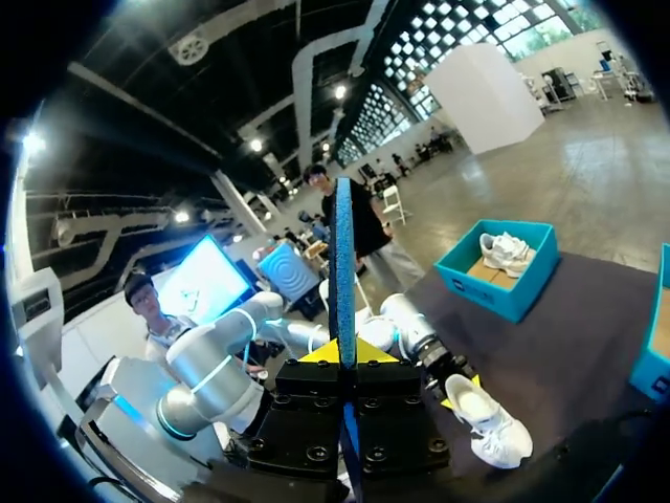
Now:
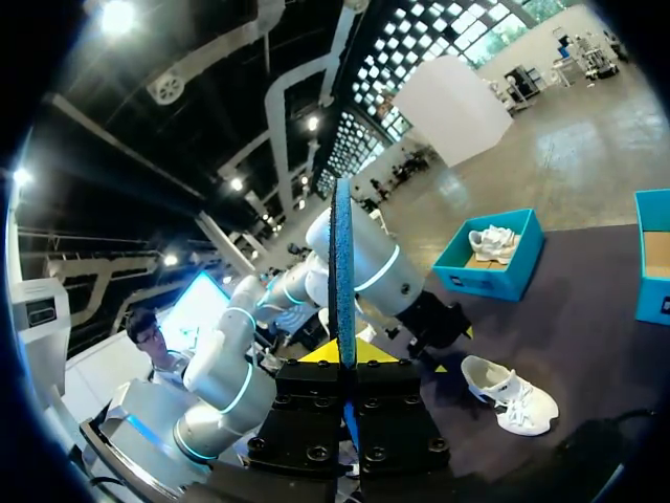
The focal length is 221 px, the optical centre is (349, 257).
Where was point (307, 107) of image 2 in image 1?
[336, 75]
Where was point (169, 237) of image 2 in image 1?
[182, 195]
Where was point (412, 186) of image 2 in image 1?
[434, 167]
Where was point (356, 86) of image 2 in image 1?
[388, 60]
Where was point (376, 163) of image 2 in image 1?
[400, 139]
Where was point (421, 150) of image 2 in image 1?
[447, 132]
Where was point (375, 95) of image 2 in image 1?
[407, 72]
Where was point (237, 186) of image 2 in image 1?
[256, 147]
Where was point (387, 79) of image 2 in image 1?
[421, 57]
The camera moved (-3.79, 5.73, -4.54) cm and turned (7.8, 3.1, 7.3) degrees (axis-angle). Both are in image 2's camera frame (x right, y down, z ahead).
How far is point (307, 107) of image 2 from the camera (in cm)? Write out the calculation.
In image 1: (336, 75)
Lens distortion: too large to triangulate
Depth by eye: about 598.9 cm
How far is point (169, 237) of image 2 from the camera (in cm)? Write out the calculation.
In image 1: (182, 195)
Lens distortion: too large to triangulate
Depth by eye: about 511.0 cm
